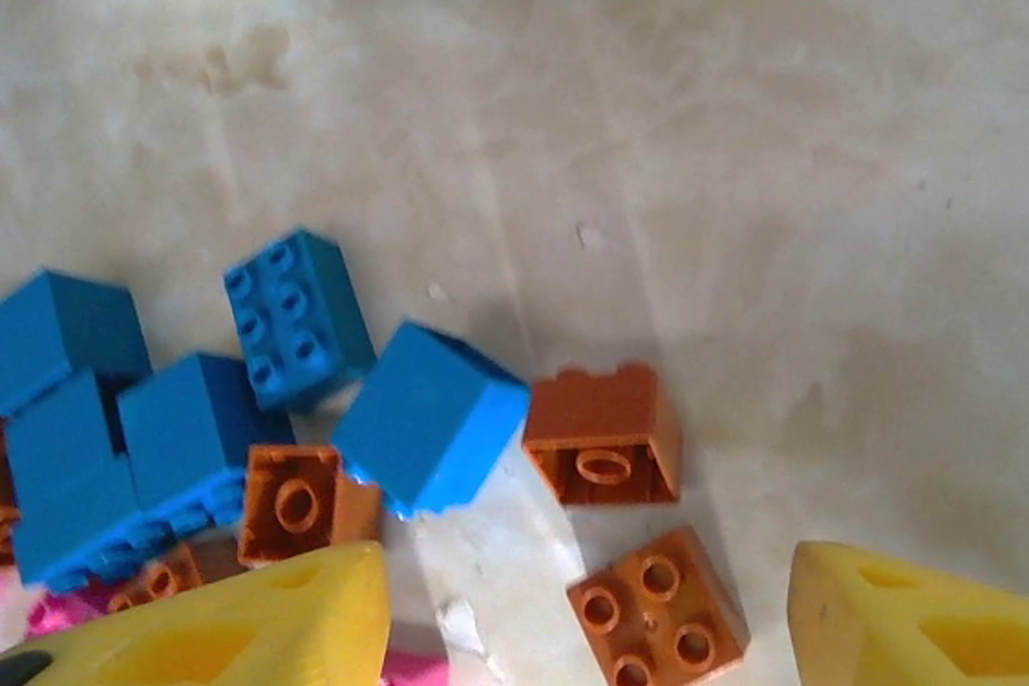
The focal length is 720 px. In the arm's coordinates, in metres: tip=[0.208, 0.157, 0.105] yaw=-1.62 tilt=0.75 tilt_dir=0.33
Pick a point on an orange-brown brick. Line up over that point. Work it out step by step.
Orange-brown brick: pixel (664, 628)
Where the gripper would land: (713, 529)
Error right in the image ≈ -0.009 m
Error up in the image ≈ -0.020 m
Image right, in the arm's axes = (cos(yaw), sin(yaw)) = (cos(-1.62), sin(-1.62)) = (-0.049, -0.999)
Image up, in the arm's axes = (-sin(yaw), cos(yaw)) = (0.999, -0.049)
Move = error right × image right + error up × image up = -0.009 × (-0.049, -0.999) + (-0.020) × (0.999, -0.049) = (-0.020, 0.010) m
New position = tip + move = (0.208, 0.157) + (-0.020, 0.010) = (0.188, 0.167) m
Length of the move = √((-0.020)² + 0.010²) = 0.022 m
Lined up before the move (within 0.02 m)? 0.022 ≥ 0.02, so no
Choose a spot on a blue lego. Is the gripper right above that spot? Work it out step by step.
Blue lego: pixel (435, 412)
Where the gripper would land: (713, 529)
Error right in the image ≈ -0.063 m
Error up in the image ≈ 0.029 m
Image right, in the arm's axes = (cos(yaw), sin(yaw)) = (cos(-1.62), sin(-1.62)) = (-0.049, -0.999)
Image up, in the arm's axes = (-sin(yaw), cos(yaw)) = (0.999, -0.049)
Move = error right × image right + error up × image up = -0.063 × (-0.049, -0.999) + 0.029 × (0.999, -0.049) = (0.032, 0.062) m
New position = tip + move = (0.208, 0.157) + (0.032, 0.062) = (0.240, 0.219) m
Length of the move = √(0.032² + 0.062²) = 0.070 m
Lined up (within 0.02 m)? 0.070 ≥ 0.02, so no
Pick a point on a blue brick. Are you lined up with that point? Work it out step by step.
Blue brick: pixel (66, 324)
Where the gripper would land: (713, 529)
Error right in the image ≈ -0.200 m
Error up in the image ≈ 0.061 m
Image right, in the arm's axes = (cos(yaw), sin(yaw)) = (cos(-1.62), sin(-1.62)) = (-0.049, -0.999)
Image up, in the arm's axes = (-sin(yaw), cos(yaw)) = (0.999, -0.049)
Move = error right × image right + error up × image up = -0.200 × (-0.049, -0.999) + 0.061 × (0.999, -0.049) = (0.071, 0.197) m
New position = tip + move = (0.208, 0.157) + (0.071, 0.197) = (0.279, 0.354) m
Length of the move = √(0.071² + 0.197²) = 0.209 m
Lined up (within 0.02 m)? 0.209 ≥ 0.02, so no
